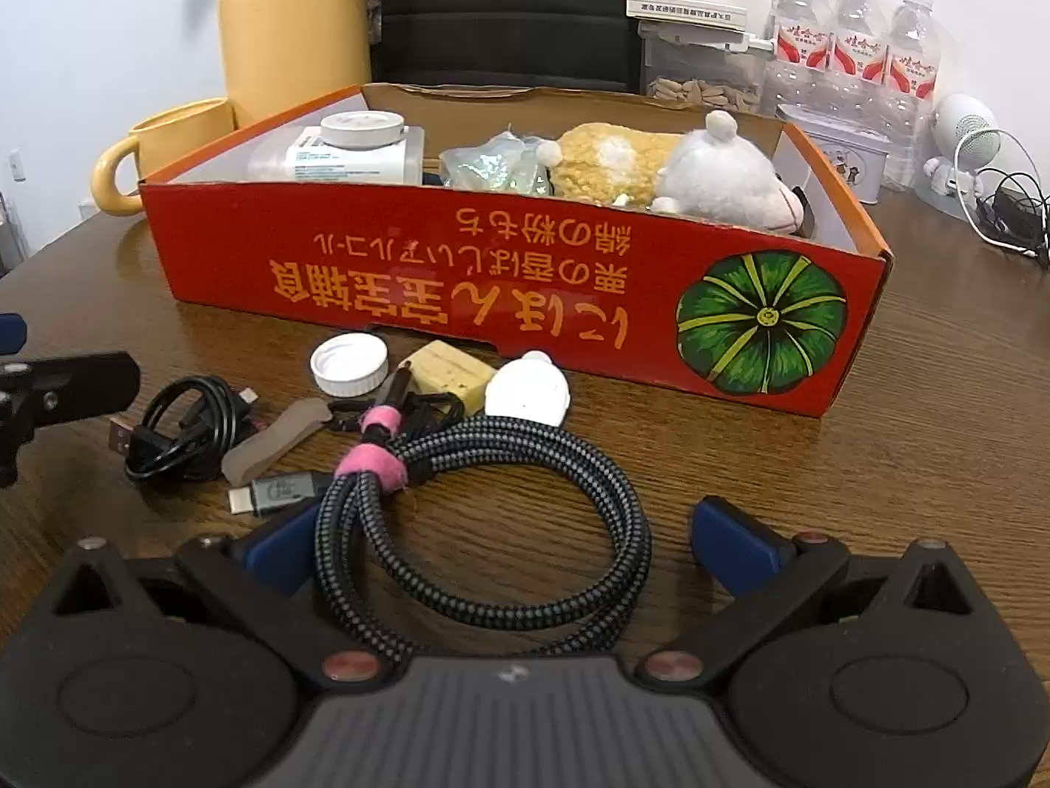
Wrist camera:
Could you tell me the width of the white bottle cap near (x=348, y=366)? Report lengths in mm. 29 mm
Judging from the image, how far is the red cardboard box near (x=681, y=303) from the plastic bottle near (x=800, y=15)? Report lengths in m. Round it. 0.46 m
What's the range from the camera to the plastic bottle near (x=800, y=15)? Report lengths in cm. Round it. 40 cm
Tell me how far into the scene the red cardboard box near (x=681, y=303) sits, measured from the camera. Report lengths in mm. 177 mm
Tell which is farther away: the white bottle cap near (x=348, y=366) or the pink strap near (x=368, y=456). the white bottle cap
